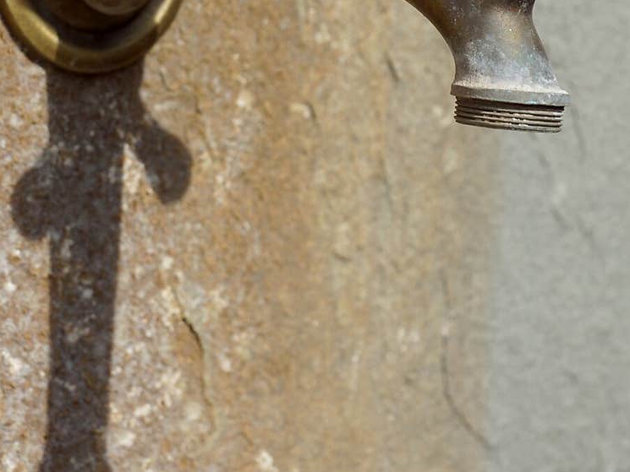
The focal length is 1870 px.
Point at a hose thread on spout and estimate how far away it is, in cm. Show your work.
Pixel: (508, 116)
Opposite edges: (454, 110), (562, 120)
Size in the image = √((562 - 454)² + (120 - 110)²) = 108 px
Physical size ≈ 2.3 cm
Distance = focal length × physical size / size in the image = 1870 × 2.3 / 108 = 39.8 cm
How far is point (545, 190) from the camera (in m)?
0.696
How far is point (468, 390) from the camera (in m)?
0.660
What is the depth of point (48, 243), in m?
0.508
